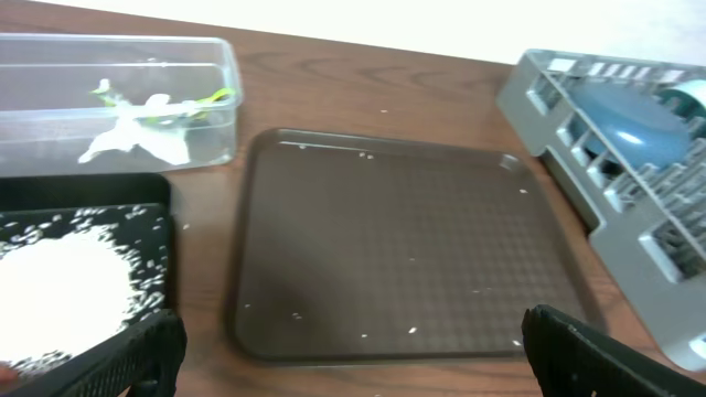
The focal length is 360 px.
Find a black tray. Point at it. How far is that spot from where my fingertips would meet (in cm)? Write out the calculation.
Where the fingertips would meet: at (352, 325), depth ≈ 9.5 cm
Black tray: at (403, 251), depth ≈ 41.3 cm
Forward = object depth − fingertip depth = 41.3 − 9.5 = 31.8 cm
Right of the fingertips ≈ 5.5 cm
Down from the fingertips ≈ 2.7 cm
Total distance = √(forward² + right² + down²) = √(31.8² + 5.5² + 2.7²) = 32.4 cm
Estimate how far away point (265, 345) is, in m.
0.320
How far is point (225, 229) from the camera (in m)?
0.385
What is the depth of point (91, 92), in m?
0.436
